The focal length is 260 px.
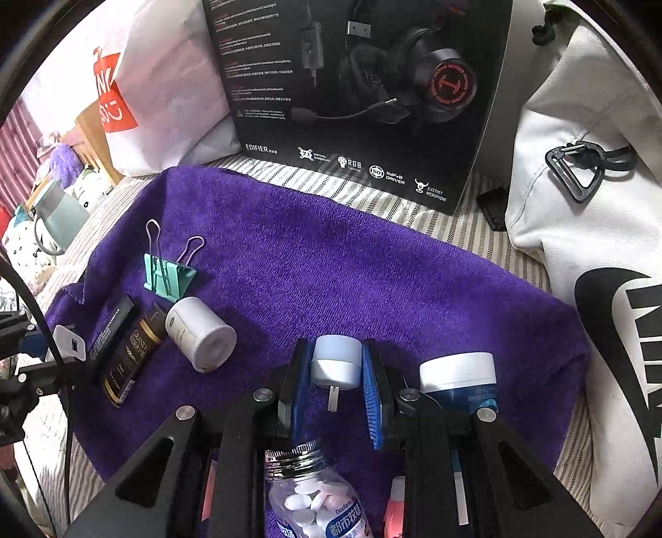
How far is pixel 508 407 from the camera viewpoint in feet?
0.329

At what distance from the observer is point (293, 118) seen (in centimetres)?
16.6

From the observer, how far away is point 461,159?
0.438 feet

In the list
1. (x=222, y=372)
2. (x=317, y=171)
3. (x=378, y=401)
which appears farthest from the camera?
(x=317, y=171)

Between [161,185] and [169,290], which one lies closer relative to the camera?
[169,290]

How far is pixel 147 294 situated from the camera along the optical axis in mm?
149

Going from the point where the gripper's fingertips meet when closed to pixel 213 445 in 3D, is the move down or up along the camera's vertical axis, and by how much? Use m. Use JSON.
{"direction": "down", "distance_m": 0.017}

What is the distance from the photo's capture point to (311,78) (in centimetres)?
13.0

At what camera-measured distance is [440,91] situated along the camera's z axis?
0.340 ft

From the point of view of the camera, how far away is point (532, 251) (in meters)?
0.129

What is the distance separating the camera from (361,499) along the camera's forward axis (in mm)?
88

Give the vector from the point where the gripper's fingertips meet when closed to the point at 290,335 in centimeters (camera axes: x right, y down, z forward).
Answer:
(-2.6, -0.8, 0.3)

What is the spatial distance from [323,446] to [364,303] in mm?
78

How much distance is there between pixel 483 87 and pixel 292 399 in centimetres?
17.0

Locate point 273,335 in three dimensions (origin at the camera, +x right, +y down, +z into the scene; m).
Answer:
(-0.034, 0.029, 0.133)

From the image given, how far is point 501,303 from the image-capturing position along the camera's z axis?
0.359ft

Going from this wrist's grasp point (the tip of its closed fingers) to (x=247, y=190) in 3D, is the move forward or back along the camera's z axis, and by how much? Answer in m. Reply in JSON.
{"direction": "forward", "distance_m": 0.021}

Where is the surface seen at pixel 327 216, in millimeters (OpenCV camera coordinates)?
(-5, -35, 135)

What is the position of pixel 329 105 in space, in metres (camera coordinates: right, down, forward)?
(-0.005, -0.121, 0.145)

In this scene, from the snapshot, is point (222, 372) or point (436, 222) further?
point (436, 222)

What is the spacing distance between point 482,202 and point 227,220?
0.660ft

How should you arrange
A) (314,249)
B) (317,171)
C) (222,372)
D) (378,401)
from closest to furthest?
(378,401)
(222,372)
(314,249)
(317,171)

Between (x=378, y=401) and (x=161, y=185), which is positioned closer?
(x=378, y=401)

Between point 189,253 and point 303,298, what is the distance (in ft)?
0.318

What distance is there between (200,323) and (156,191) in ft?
0.485

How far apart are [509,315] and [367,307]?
0.078 m

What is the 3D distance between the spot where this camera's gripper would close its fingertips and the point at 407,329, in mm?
38
